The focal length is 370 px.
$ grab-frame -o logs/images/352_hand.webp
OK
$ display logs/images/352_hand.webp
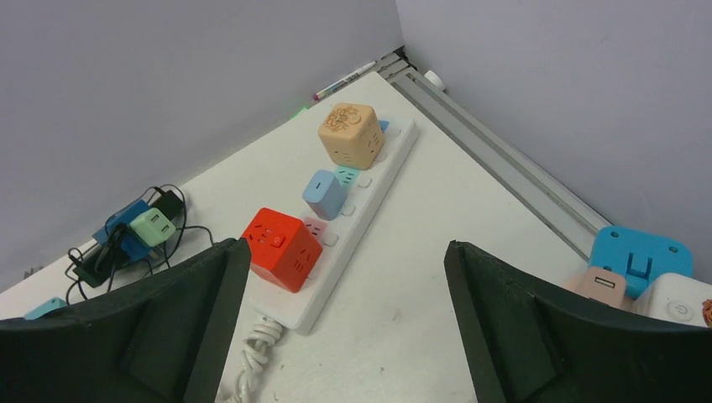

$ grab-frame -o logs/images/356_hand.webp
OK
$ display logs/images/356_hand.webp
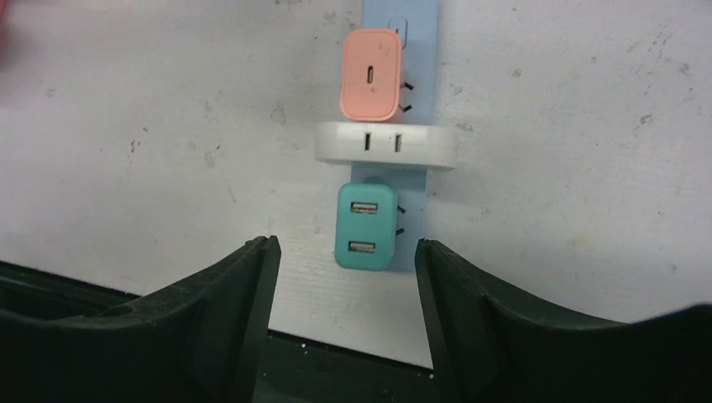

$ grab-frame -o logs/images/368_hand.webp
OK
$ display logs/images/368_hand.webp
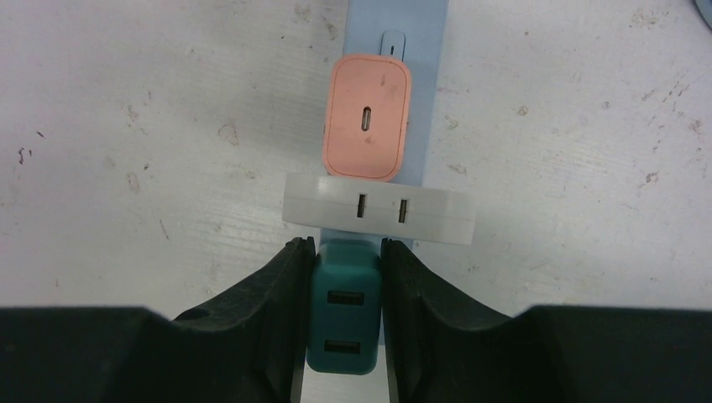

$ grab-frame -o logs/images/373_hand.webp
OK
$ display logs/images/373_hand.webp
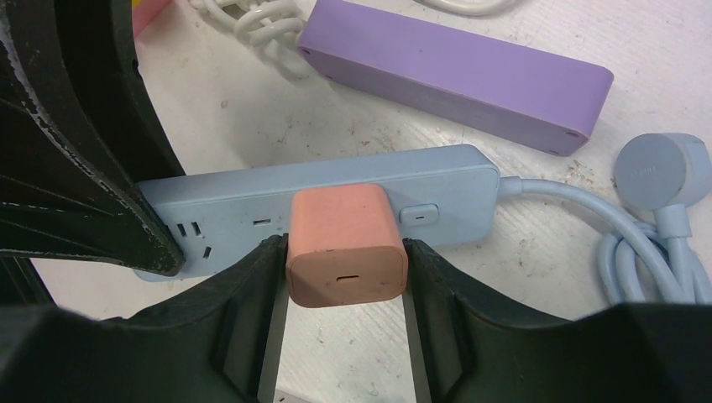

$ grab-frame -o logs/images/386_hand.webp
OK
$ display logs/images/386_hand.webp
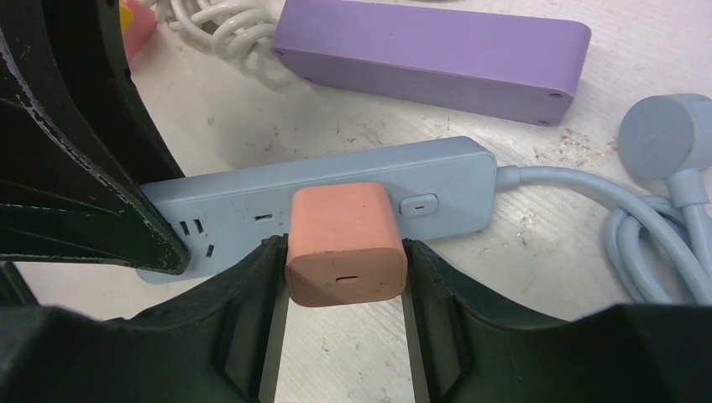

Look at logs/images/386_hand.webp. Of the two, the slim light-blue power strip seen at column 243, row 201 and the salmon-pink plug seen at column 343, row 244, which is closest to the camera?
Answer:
The salmon-pink plug.
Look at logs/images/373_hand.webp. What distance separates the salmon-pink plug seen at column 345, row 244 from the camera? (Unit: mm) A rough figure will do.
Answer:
122 millimeters.
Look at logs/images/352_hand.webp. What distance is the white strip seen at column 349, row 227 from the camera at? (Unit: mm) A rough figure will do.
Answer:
417 millimeters.
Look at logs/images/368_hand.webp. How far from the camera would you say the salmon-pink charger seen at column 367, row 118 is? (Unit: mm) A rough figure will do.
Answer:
124 millimeters.
